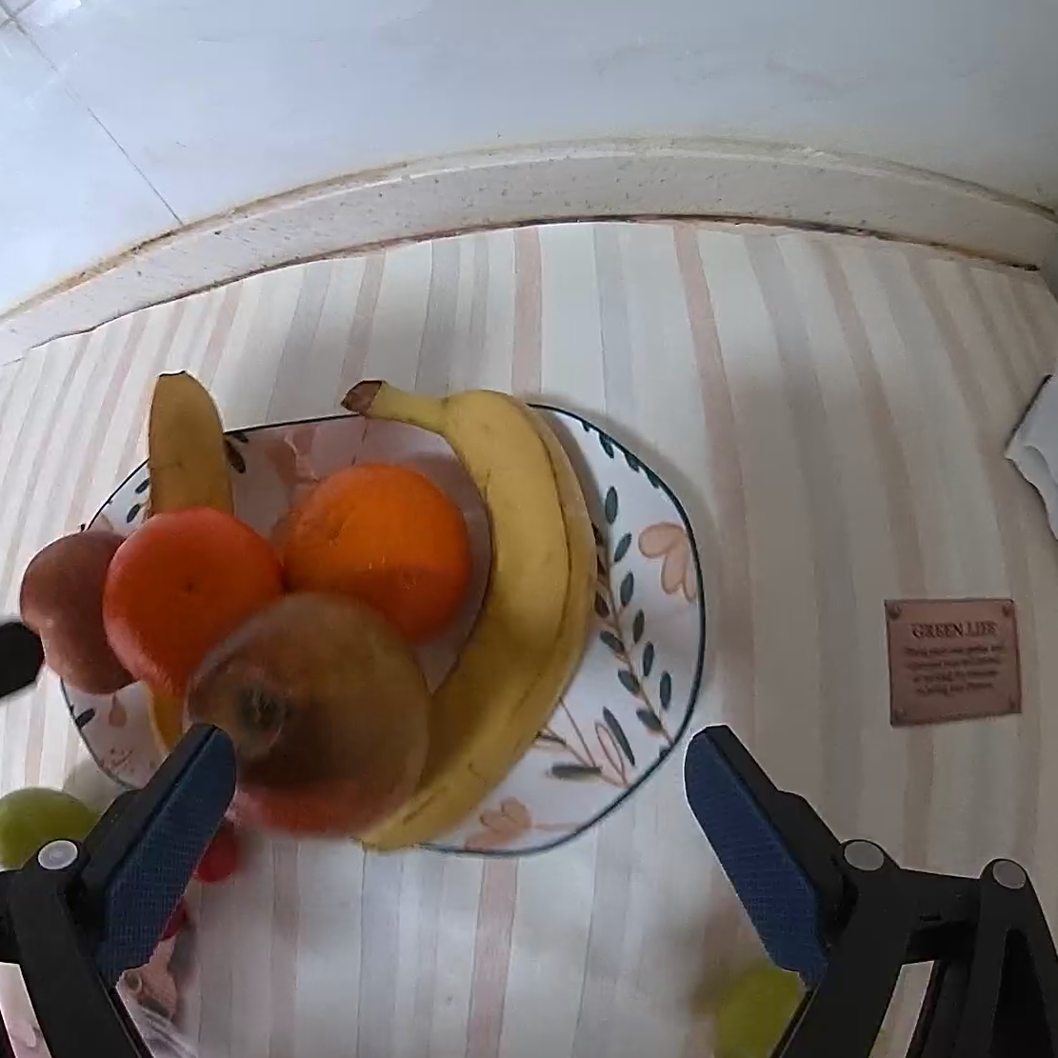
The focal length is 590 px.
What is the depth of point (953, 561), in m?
0.180
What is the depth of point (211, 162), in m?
0.247
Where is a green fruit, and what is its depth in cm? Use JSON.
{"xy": [25, 821], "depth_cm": 19.1}
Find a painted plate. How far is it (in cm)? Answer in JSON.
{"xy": [623, 713], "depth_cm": 18.5}
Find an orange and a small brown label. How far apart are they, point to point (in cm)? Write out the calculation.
Orange: pixel (374, 533), depth ≈ 17.7 cm
Small brown label: pixel (950, 653), depth ≈ 17.1 cm
Difference in the image plane ≈ 22.6 cm
Depth difference = 17.7 − 17.1 = 0.6 cm
Distance = √(difference in the image plane² + depth difference²) = √(22.6² + 0.6²) = 22.6 cm
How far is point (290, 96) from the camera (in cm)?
21.1
